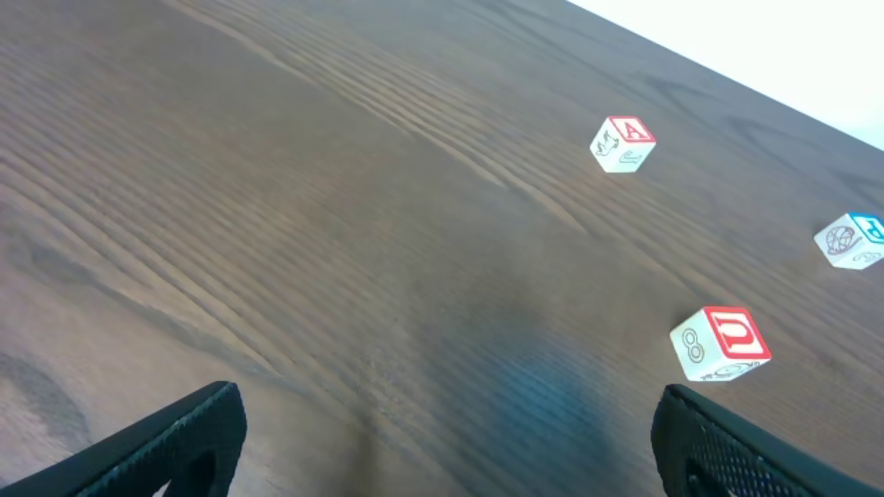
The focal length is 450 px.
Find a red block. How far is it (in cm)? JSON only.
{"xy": [718, 343], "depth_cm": 22.9}
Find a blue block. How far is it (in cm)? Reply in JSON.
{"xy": [854, 238], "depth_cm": 32.2}
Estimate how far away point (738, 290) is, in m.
0.297
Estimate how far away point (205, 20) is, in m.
0.342
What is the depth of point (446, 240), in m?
0.265
